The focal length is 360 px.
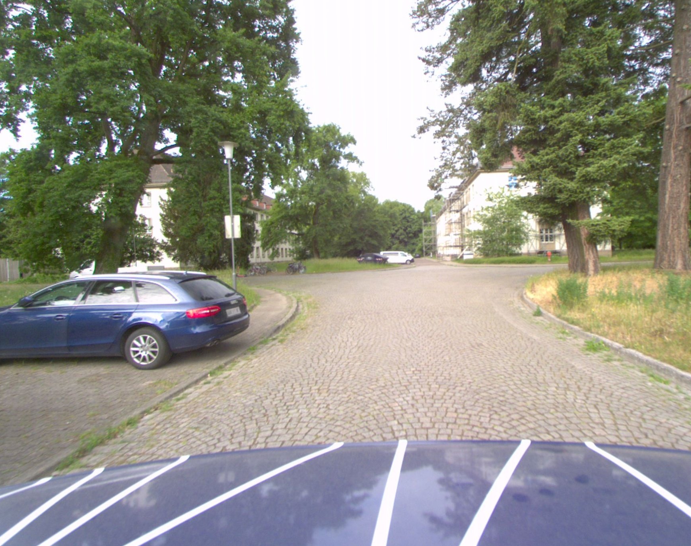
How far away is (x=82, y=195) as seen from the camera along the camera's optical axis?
63.3 ft

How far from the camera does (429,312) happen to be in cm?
1006

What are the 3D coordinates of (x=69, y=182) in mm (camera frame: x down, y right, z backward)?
(-4338, -12749, -19531)

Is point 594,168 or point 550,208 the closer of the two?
point 594,168

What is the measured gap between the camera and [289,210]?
180 ft

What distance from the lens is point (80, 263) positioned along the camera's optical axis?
2265 centimetres

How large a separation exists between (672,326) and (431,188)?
40.5ft

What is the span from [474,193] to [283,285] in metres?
37.3

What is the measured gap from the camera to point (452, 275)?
24.0 metres

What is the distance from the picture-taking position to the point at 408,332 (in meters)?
7.79

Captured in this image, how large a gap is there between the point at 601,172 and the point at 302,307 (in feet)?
34.7

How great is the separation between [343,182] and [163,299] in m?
53.1

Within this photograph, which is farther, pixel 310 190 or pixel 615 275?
pixel 310 190

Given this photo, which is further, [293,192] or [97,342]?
[293,192]

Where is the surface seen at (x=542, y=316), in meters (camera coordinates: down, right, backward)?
(1.09, 4.90, -8.36)

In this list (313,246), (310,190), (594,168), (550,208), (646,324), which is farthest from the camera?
(313,246)

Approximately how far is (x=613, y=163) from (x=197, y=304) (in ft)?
37.0

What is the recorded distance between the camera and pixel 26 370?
23.2 feet

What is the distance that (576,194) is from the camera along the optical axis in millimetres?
10689

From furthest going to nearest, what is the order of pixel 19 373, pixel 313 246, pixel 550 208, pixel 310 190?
pixel 313 246
pixel 310 190
pixel 550 208
pixel 19 373

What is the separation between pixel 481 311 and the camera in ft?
32.2

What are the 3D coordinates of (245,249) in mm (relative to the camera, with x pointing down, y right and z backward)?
(-2604, -10324, -41539)

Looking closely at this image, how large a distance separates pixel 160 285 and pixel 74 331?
48.5 inches
